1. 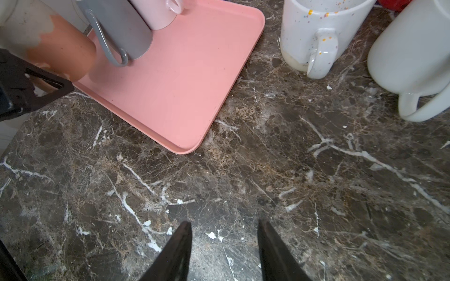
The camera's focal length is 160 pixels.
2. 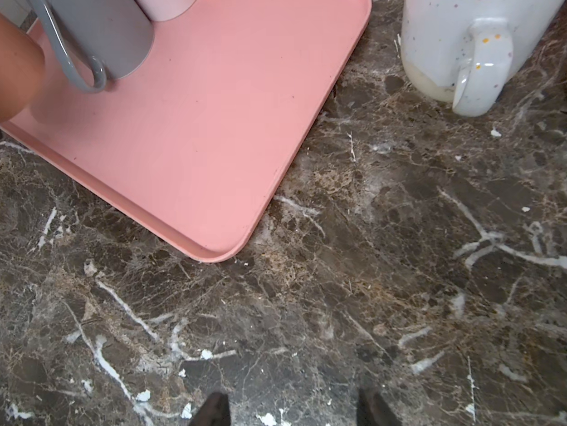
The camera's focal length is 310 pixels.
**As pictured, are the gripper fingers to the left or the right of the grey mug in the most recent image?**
right

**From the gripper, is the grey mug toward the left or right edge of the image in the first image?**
left

